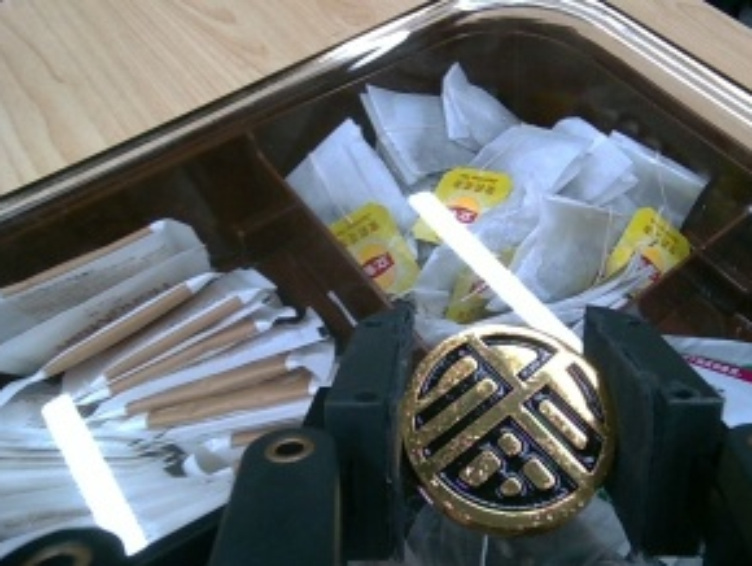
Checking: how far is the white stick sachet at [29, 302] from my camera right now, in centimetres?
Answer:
approx. 16.0 centimetres
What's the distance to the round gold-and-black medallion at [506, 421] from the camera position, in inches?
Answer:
approx. 3.2 inches
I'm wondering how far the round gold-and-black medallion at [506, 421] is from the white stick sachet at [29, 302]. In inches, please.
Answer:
approx. 6.0 inches
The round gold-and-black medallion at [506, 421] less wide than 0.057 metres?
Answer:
yep
